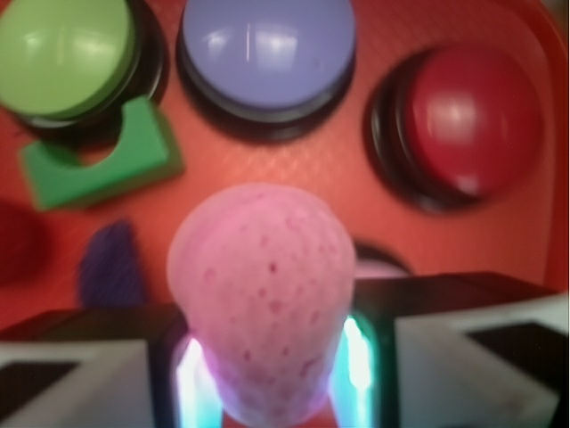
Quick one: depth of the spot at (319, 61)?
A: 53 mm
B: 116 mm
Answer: B
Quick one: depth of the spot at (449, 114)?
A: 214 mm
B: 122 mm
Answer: B
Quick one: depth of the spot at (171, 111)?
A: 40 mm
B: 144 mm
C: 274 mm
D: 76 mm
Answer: B
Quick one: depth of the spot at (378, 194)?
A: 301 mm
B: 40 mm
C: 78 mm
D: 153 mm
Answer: D
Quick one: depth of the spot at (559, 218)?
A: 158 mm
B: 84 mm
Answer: A
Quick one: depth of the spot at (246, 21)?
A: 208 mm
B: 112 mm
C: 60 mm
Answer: B
